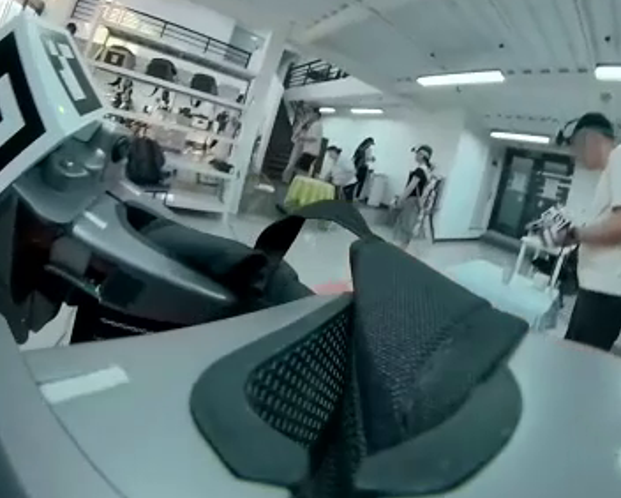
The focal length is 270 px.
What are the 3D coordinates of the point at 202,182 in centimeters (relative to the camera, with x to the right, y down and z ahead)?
(-159.3, -88.4, 375.9)

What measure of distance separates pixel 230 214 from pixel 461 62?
12.690 feet

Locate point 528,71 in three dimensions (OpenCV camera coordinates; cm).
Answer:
(274.4, -209.5, 213.1)

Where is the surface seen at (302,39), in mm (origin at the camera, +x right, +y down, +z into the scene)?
(-243, -2997, 3132)

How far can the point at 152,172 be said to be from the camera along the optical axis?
2.430 m

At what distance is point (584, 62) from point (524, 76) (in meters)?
0.893

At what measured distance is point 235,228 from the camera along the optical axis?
10.783ft

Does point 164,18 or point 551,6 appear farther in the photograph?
point 164,18

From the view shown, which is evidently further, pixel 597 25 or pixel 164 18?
pixel 164 18

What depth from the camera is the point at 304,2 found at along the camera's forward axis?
2335mm

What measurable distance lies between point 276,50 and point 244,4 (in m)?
0.792

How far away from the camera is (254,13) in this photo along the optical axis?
2723mm

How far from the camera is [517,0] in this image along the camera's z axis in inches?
45.08

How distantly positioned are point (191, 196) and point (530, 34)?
14.371ft

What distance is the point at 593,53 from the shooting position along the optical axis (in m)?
1.215

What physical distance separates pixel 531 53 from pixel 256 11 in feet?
11.980

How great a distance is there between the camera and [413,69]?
3.341 m

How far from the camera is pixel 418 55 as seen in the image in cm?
282.8

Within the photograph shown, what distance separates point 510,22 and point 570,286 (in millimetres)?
3827

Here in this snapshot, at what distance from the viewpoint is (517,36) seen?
62.73 inches
